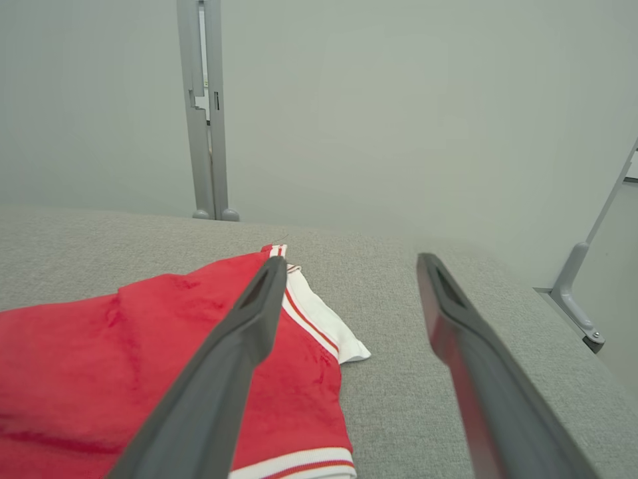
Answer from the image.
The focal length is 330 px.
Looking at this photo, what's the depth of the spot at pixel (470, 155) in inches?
29.2

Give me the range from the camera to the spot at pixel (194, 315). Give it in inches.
10.1

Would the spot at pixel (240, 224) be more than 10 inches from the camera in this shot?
yes

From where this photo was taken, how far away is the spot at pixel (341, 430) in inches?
8.2

